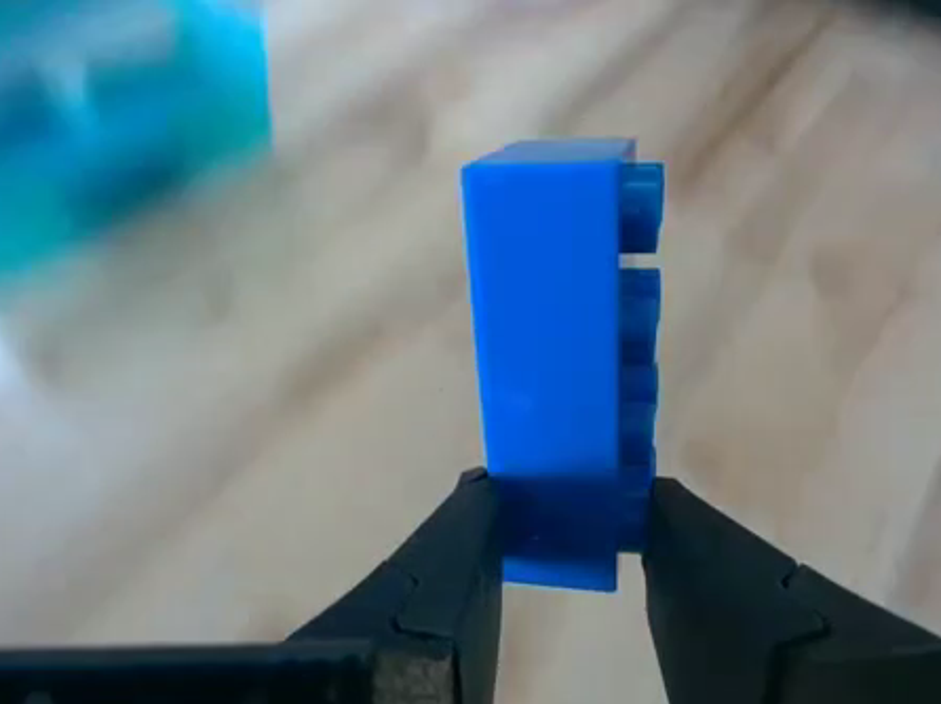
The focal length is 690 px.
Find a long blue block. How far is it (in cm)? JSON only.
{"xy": [562, 199], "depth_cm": 8.2}
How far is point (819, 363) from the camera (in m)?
0.305
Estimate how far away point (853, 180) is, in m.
0.370
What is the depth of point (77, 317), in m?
0.293
